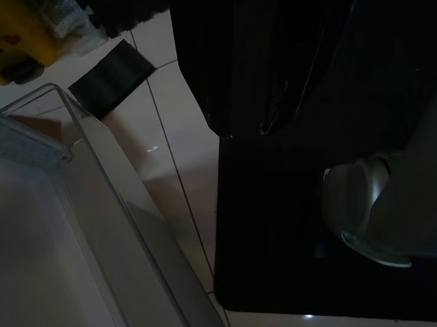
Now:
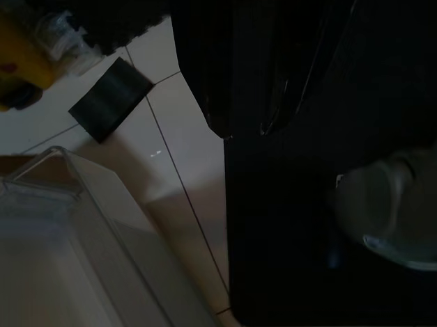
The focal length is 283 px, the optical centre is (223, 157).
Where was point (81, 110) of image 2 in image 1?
[81, 88]
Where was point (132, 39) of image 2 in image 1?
[137, 24]
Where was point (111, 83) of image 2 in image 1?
[113, 64]
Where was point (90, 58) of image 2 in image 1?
[95, 38]
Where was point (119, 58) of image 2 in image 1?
[123, 40]
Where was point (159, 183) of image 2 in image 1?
[153, 166]
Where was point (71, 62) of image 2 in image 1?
[74, 39]
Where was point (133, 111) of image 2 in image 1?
[133, 94]
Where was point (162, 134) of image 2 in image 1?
[159, 119]
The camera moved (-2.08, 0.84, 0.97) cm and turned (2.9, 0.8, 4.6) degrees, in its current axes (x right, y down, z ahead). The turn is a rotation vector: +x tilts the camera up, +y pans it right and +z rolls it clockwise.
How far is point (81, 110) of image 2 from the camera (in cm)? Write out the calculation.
Match in image 1: (81, 88)
Lens distortion: small
Without the rotation = (81, 88) rotated by (-2.9, -0.8, -4.6) degrees = (73, 114)
Disparity in x = 73 - 81 = -8 px, too small to triangulate
Estimated depth: about 63.4 cm
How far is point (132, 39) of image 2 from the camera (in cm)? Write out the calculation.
Match in image 1: (137, 24)
Lens distortion: small
Without the rotation = (137, 24) rotated by (-2.9, -0.8, -4.6) degrees = (125, 48)
Disparity in y = 48 - 39 = 9 px, too small to triangulate
Estimated depth: about 64.6 cm
